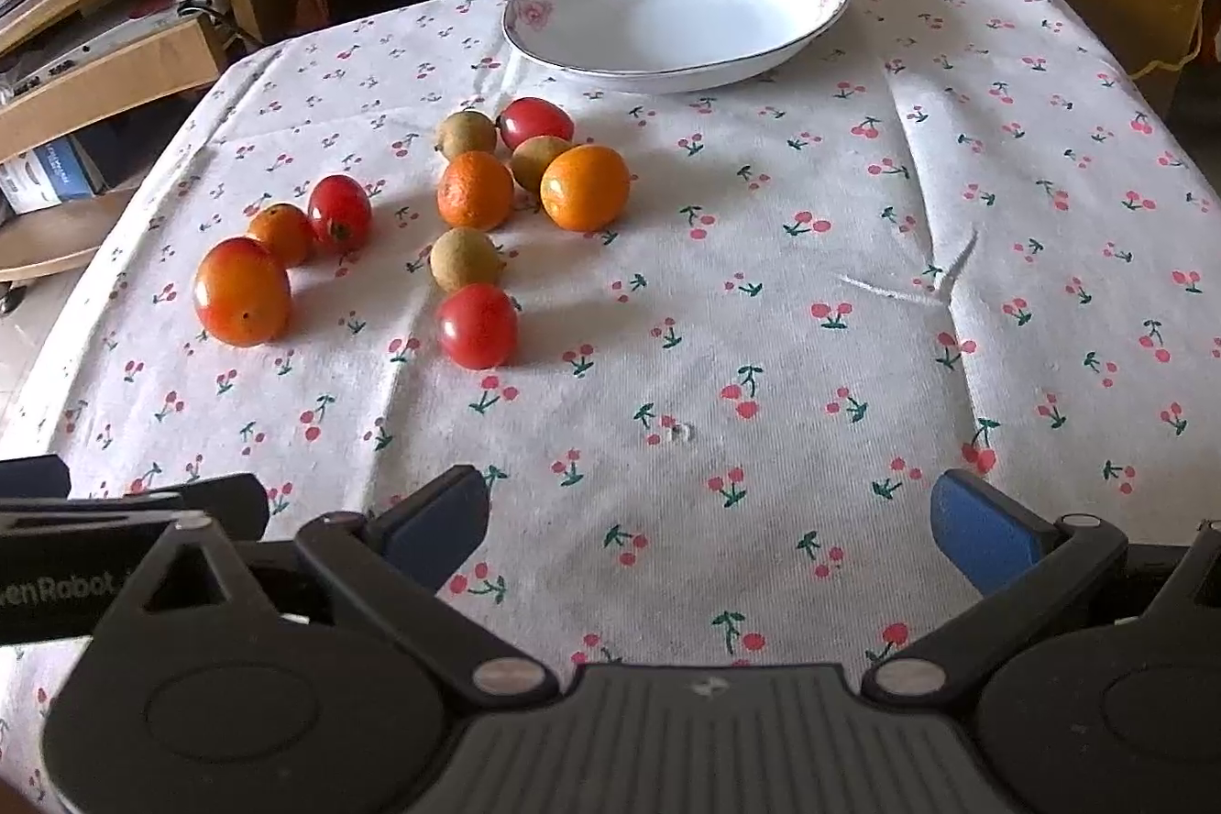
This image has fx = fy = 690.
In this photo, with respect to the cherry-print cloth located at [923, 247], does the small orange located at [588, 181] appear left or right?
left

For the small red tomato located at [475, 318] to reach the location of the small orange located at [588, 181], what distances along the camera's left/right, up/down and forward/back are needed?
right 3.2 centimetres, up 5.1 centimetres and forward 3.5 centimetres

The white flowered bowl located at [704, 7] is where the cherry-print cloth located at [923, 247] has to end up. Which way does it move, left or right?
left

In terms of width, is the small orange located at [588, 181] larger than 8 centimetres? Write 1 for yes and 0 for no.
0

